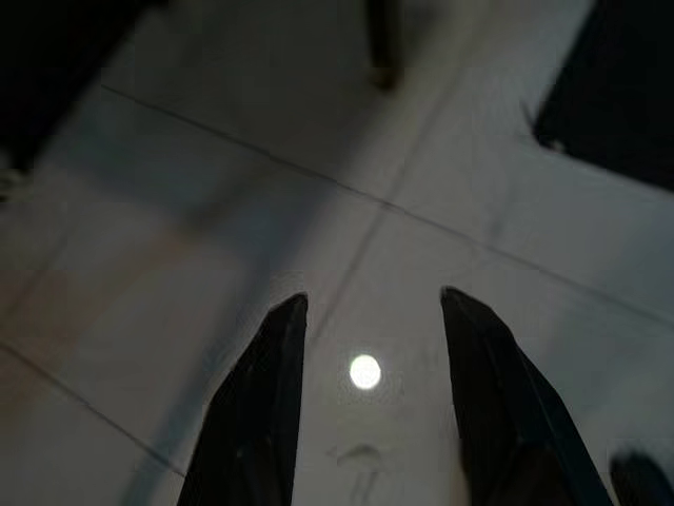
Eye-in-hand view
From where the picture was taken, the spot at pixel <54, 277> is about 875 mm away.
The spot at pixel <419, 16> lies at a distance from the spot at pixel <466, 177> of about 387 mm.
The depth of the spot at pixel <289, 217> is 832 mm.
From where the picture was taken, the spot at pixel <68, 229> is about 901 mm away.
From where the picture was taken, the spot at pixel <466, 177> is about 795 mm away.
